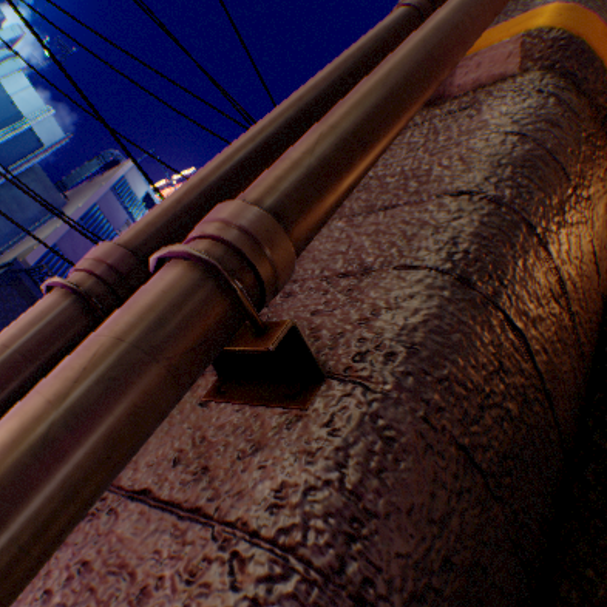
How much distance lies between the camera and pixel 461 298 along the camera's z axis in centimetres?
125

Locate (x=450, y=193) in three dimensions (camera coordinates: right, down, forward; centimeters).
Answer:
(43, -32, 159)

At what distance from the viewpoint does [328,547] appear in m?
0.79

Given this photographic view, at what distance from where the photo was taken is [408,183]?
1.82 m

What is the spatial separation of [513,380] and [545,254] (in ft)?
1.63

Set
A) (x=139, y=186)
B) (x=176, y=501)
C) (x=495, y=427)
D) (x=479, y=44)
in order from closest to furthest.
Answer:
1. (x=176, y=501)
2. (x=495, y=427)
3. (x=479, y=44)
4. (x=139, y=186)

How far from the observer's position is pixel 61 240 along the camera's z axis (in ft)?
45.1

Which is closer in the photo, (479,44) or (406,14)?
(479,44)

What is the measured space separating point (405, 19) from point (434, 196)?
5.91ft

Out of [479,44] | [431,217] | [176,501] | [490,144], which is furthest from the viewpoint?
[479,44]

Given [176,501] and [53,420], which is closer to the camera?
[53,420]

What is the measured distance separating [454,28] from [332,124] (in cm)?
92

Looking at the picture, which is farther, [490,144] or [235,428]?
[490,144]

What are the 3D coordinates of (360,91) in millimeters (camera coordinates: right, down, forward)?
(157, -614, 1548)

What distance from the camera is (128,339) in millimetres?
815

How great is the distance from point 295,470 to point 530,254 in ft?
3.25

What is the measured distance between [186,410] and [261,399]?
24cm

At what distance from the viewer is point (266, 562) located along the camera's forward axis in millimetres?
763

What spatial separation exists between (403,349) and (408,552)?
42cm

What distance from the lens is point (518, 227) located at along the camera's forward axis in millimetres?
1516

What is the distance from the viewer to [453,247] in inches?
54.0

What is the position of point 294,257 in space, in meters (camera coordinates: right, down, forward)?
(-0.03, -0.10, 1.11)

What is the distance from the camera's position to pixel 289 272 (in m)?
1.12
